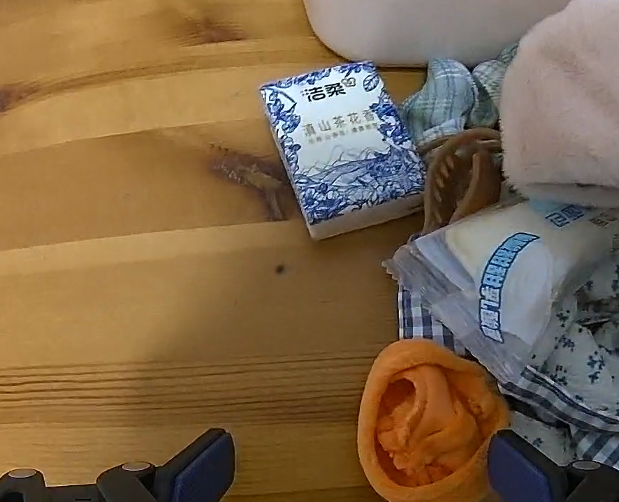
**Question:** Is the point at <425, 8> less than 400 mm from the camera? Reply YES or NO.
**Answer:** YES

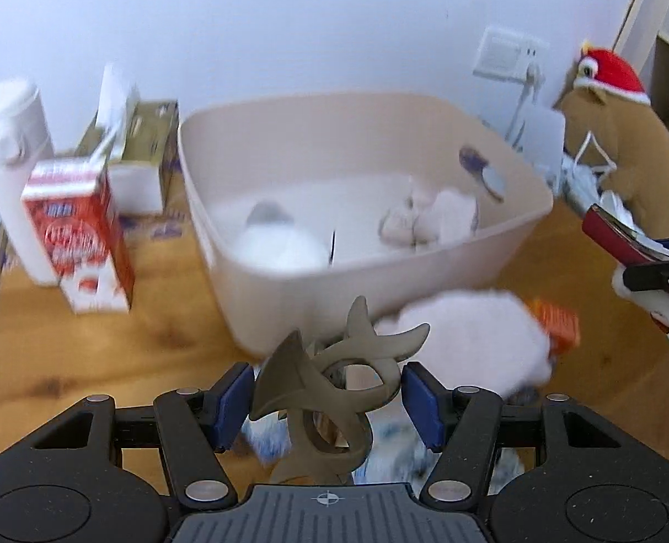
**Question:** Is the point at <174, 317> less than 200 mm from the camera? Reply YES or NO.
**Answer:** NO

